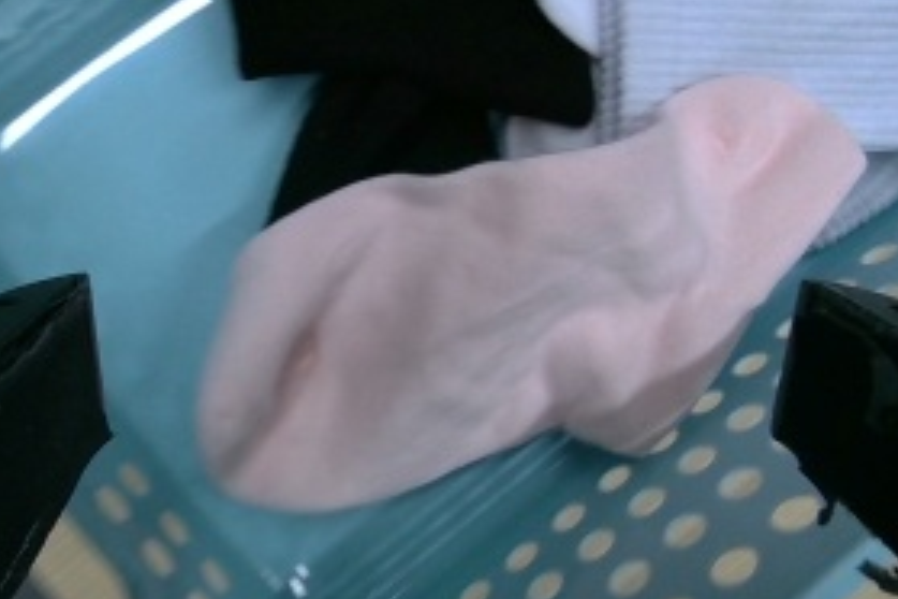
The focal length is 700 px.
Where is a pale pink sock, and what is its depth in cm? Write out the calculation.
Location: (503, 301)
Edges: (200, 406), (821, 223)
Size in pixels = sqrt((821 - 200)^2 + (406 - 223)^2) = 647 px
Physical size: about 15.4 cm
Distance = focal length * physical size / size in pixels = 700 * 15.4 / 647 = 16.7 cm
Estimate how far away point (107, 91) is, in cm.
18.3
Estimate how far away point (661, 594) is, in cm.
13.2
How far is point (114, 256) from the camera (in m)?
0.184
